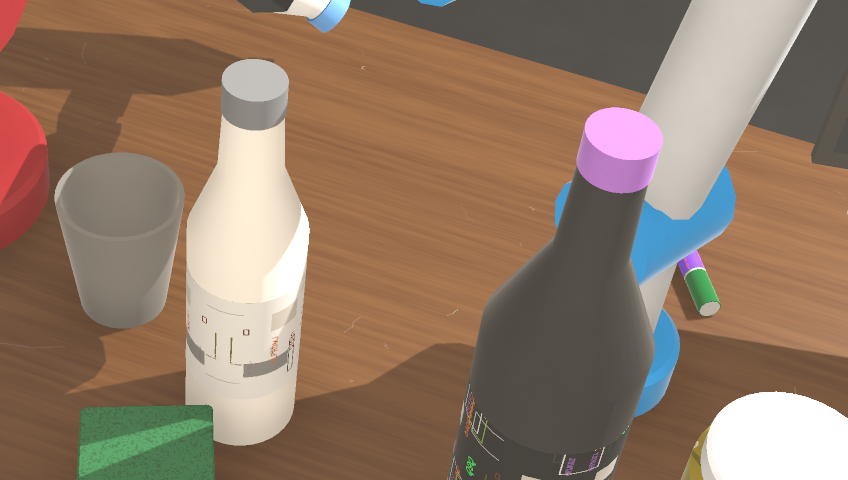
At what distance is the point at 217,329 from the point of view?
0.754 m

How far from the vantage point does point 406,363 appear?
87.3 centimetres

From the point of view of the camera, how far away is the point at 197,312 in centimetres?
75.7

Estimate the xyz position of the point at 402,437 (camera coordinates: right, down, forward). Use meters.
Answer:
(-0.012, 0.109, 0.835)

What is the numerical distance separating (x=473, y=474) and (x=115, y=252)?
0.245 m

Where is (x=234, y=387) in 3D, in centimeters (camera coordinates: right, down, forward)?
(-9.8, 7.7, 78.3)

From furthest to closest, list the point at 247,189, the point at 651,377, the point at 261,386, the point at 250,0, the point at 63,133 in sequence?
the point at 63,133, the point at 250,0, the point at 651,377, the point at 261,386, the point at 247,189

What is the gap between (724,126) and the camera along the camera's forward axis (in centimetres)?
71.0

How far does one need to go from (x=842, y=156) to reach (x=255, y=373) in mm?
352

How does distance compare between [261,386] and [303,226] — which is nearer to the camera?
[303,226]

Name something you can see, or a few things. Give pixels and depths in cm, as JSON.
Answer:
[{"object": "bottle", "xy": [568, 328], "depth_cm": 61.3}, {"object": "battery", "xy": [699, 284], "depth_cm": 92.7}]

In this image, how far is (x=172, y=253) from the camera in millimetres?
845

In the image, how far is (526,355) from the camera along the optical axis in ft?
2.046

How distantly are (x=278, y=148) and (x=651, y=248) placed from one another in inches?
7.73

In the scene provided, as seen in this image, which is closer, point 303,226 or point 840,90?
point 303,226

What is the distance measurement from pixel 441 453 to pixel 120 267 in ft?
0.665

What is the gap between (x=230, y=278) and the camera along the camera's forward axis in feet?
2.379

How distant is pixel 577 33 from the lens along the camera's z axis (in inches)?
88.49
